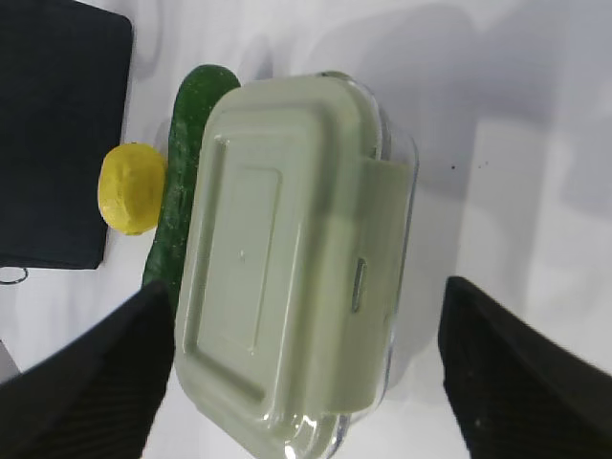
<question>How far is the spot at pixel 417,281 from me, looking through this camera?
[1] 0.096 meters
[2] 0.189 meters</question>
<answer>2</answer>
<question>Report the depth value at the spot at pixel 265,382.
[1] 0.164 meters
[2] 0.254 meters
[3] 0.394 meters</question>
<answer>1</answer>
<question>closest to cam between the spot at pixel 109,127 and the spot at pixel 312,210?
[1] the spot at pixel 312,210
[2] the spot at pixel 109,127</question>
<answer>1</answer>
<question>Guess how far the spot at pixel 387,149 is from the lens.
[1] 0.162 meters
[2] 0.245 meters</question>
<answer>1</answer>
<question>If I'm looking through this camera, how far away is the spot at pixel 272,133?
[1] 0.173 meters
[2] 0.053 meters
[3] 0.079 meters
[4] 0.117 meters</question>
<answer>1</answer>
<question>From the camera, how far is the spot at pixel 87,435?
[1] 0.159 meters
[2] 0.075 meters</question>
<answer>2</answer>
<question>What's the spatial distance between the spot at pixel 265,382 and the spot at pixel 387,149?
[1] 0.178 meters
[2] 0.092 meters
[3] 0.024 meters
[4] 0.047 meters</question>
<answer>2</answer>
<question>Distance, the spot at pixel 417,281 to the spot at pixel 109,127?
[1] 0.337 meters
[2] 0.632 meters</question>
<answer>1</answer>
